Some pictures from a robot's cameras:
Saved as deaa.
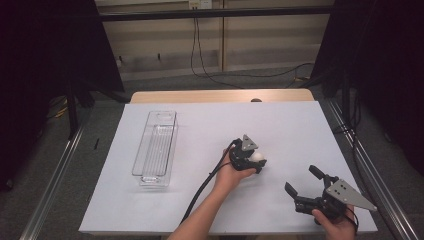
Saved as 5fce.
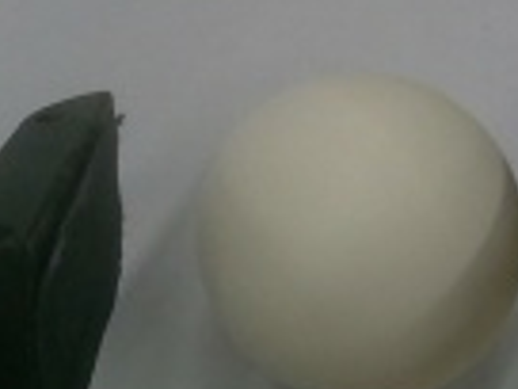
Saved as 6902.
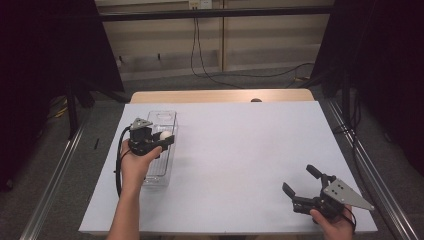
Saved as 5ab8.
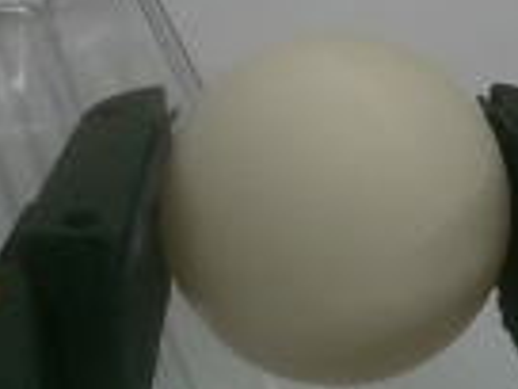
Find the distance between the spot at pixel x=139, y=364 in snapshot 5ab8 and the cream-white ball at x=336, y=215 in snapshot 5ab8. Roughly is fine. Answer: 0.03 m
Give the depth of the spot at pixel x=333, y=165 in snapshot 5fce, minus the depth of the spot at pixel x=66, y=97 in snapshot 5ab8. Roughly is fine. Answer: -0.14 m
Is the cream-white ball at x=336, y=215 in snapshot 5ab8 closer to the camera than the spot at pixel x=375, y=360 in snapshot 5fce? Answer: yep
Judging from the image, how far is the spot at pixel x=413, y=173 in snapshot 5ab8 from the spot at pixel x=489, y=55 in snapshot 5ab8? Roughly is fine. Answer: 0.22 m
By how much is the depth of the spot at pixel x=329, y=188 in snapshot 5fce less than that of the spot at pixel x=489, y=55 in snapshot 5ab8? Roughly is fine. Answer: 0.18 m
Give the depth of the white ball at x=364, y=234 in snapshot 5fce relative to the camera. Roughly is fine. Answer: 0.09 m
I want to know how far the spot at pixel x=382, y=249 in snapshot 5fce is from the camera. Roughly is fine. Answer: 0.09 m
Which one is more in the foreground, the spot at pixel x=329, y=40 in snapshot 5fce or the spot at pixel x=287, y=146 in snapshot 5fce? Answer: the spot at pixel x=287, y=146 in snapshot 5fce
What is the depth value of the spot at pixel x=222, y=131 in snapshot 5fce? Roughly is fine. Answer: 0.14 m
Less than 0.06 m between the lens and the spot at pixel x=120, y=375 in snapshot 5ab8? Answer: nope
